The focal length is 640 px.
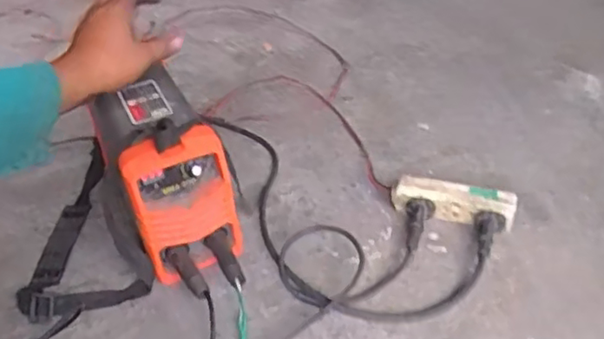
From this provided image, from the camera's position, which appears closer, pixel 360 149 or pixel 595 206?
pixel 595 206

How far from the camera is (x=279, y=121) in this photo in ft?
3.04

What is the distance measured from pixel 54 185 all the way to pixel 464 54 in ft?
2.19

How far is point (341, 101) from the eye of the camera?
97.8 cm

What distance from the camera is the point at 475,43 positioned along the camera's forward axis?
109.8cm

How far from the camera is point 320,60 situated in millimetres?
1069

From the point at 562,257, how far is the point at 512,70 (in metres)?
0.34

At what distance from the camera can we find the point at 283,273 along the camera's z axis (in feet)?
2.25

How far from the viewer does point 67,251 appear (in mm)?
744

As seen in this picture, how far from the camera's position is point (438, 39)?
3.653 ft

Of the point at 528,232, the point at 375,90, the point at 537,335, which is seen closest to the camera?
the point at 537,335

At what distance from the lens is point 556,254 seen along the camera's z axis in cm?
72.6

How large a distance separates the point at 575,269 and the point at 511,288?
0.255ft

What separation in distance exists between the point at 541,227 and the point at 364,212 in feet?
0.68

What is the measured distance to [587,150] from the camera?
0.86 m

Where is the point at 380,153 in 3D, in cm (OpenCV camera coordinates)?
(10.6, -2.2, 87.2)

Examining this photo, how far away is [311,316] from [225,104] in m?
0.43

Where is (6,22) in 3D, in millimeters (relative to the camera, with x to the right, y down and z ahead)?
(-606, -301, 1302)

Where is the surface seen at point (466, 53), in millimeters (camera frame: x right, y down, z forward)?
(269, -190, 1061)

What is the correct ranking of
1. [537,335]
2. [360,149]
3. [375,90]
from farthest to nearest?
[375,90]
[360,149]
[537,335]

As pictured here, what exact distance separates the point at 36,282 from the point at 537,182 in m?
0.61

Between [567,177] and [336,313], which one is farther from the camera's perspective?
[567,177]

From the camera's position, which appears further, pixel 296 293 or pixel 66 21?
pixel 66 21
